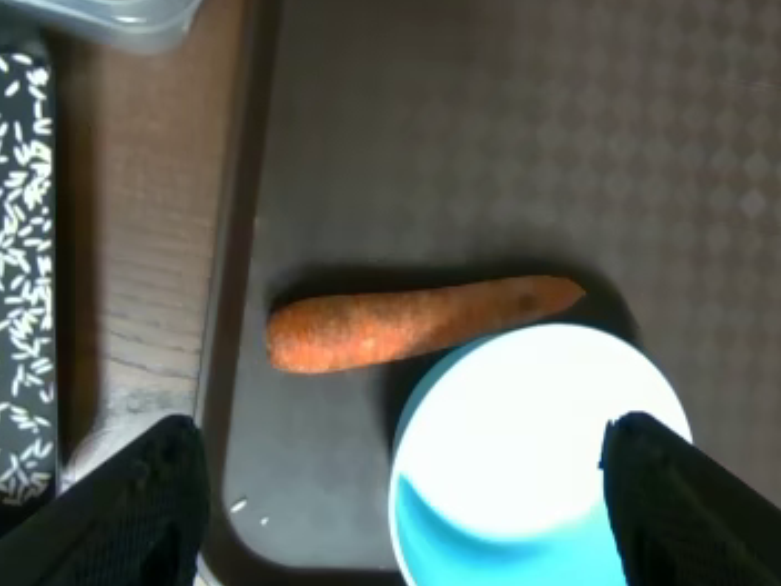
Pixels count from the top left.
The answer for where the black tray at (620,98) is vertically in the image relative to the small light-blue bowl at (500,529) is up.
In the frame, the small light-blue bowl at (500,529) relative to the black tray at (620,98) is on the left.
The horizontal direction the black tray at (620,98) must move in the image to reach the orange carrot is left.
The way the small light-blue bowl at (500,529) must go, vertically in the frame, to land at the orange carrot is up.
